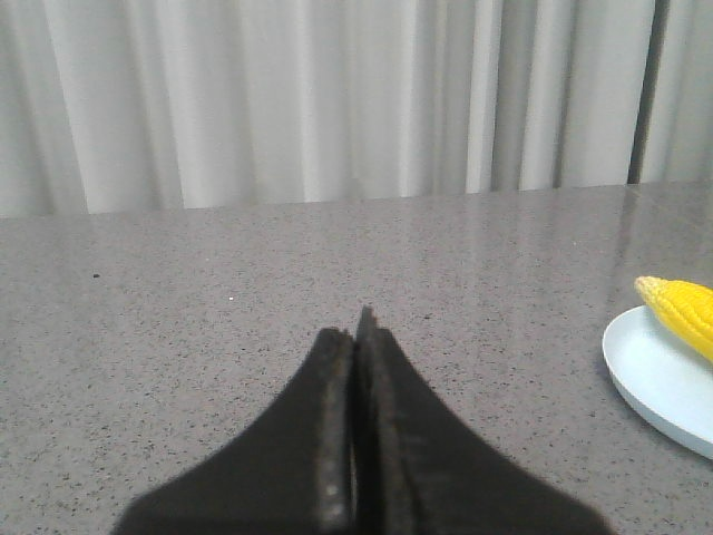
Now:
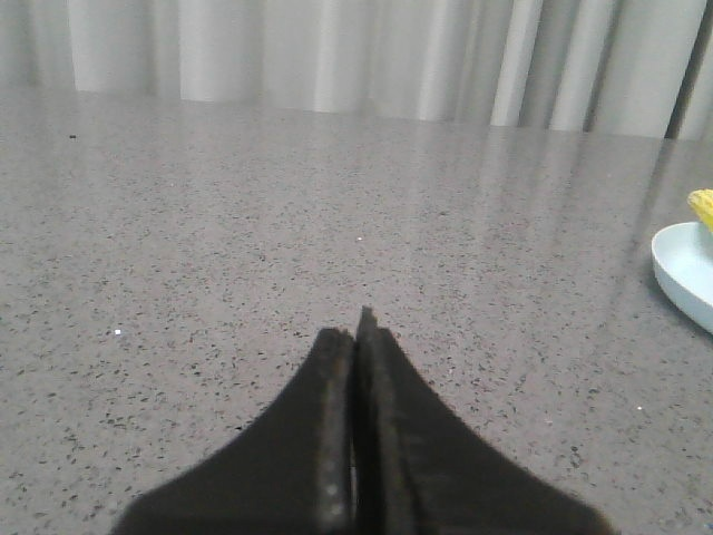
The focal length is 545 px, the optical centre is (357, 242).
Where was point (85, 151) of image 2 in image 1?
[109, 289]
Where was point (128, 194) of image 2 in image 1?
[155, 337]
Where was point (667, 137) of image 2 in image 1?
[630, 182]
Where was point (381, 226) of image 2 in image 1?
hidden
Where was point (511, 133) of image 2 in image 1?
[486, 199]
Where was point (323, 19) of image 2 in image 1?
[303, 122]
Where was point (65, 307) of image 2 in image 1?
[123, 475]
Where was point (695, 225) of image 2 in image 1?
[642, 309]
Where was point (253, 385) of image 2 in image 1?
hidden
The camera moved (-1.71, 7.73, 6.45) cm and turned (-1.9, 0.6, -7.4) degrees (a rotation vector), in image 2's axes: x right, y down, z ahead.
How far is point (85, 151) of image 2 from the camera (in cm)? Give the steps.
In image 1: (109, 289)
Lens distortion: small
Corrected for the turn = (109, 289) rotated by (1.9, -0.6, 7.4) degrees = (100, 238)
Parallax in y = 238 - 151 = 87 px
Pixels from centre = 238 - 242 = -4 px
Depth = (focal length * move down - pixels from centre * move ahead) / parallax = (545 * 7.73 - (-4) * 6.45) / 87 = (4212.85 - (-25.8)) / 87 = 4238.65 / 87 = 48.7 cm
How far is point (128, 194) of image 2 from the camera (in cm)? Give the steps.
In image 1: (155, 337)
Lens distortion: small
Corrected for the turn = (155, 337) rotated by (1.9, -0.6, 7.4) degrees = (140, 292)
Parallax in y = 292 - 194 = 98 px
Pixels from centre = 292 - 242 = 50 px
Depth = (focal length * move down - pixels from centre * move ahead) / parallax = (545 * 7.73 - 50 * 6.45) / 98 = (4212.85 - 322.5) / 98 = 3890.35 / 98 = 39.7 cm
